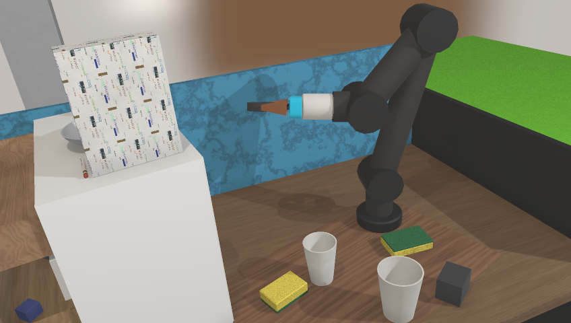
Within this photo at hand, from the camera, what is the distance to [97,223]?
28.26 inches

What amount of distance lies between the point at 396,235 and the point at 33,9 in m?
2.134

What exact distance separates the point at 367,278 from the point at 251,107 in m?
0.486

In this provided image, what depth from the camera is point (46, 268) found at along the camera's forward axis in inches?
38.97

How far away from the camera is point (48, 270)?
98.3 cm

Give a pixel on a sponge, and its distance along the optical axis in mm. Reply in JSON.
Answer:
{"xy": [407, 241], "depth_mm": 1099}

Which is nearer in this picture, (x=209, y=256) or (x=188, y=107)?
(x=209, y=256)

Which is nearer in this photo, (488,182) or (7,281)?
(7,281)

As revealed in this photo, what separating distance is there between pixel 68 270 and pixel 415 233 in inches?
31.63

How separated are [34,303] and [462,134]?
1.227 metres

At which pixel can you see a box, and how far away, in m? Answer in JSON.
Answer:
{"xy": [120, 100], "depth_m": 0.708}

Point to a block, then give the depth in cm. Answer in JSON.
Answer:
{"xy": [29, 310], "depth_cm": 83.9}

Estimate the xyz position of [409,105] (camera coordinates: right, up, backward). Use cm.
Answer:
(29.8, 13.3, -104.8)

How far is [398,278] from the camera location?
0.937 metres

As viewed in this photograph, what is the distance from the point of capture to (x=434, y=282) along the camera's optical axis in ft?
3.284

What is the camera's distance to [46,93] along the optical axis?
238.6 centimetres

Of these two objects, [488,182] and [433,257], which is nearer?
[433,257]

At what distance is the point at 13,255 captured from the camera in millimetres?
685

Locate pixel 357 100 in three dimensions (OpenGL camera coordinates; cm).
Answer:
(16.1, 13.5, -96.9)

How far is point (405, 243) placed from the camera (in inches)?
42.92

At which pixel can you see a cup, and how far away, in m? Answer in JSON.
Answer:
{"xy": [322, 260], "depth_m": 0.973}
